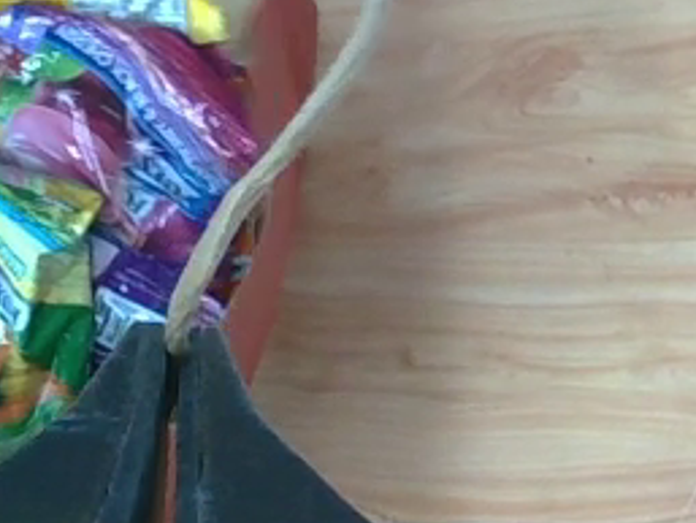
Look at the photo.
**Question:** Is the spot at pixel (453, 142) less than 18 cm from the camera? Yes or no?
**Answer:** no

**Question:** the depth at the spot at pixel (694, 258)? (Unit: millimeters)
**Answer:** 426

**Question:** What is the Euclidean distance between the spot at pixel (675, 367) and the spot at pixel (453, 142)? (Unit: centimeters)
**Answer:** 12

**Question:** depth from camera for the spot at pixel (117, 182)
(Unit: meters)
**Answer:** 0.34

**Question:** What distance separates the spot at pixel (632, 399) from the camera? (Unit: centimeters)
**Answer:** 42

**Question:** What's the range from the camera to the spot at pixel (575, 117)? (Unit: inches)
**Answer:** 18

